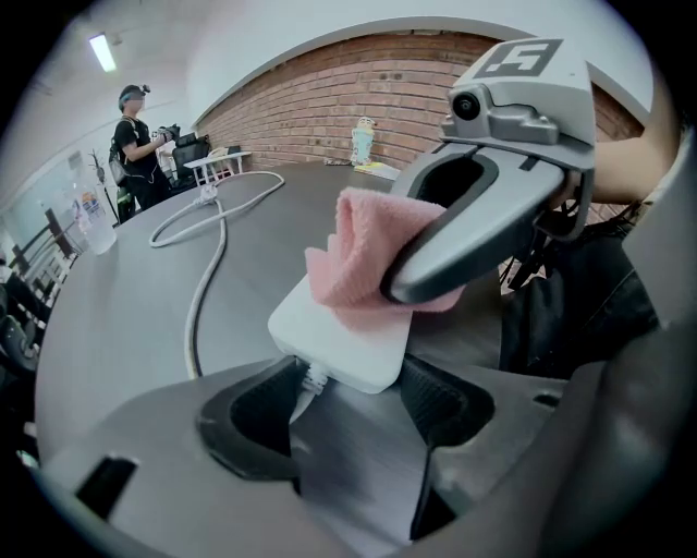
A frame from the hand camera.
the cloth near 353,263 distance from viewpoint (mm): 68
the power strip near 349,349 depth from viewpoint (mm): 87
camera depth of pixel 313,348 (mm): 85
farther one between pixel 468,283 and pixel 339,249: pixel 468,283
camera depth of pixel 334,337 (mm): 91
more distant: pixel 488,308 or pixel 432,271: pixel 488,308
